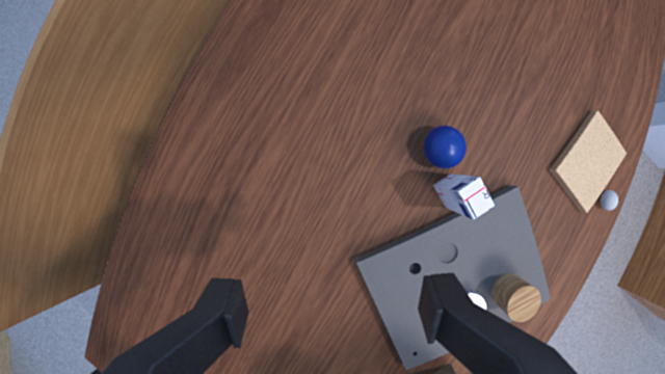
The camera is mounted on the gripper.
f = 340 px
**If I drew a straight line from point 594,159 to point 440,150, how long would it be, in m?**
0.210

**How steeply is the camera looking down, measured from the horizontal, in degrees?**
85

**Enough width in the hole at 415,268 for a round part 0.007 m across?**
Yes.

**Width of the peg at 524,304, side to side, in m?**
0.039

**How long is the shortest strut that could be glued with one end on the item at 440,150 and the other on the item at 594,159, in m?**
0.117

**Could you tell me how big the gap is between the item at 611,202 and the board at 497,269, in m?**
0.111

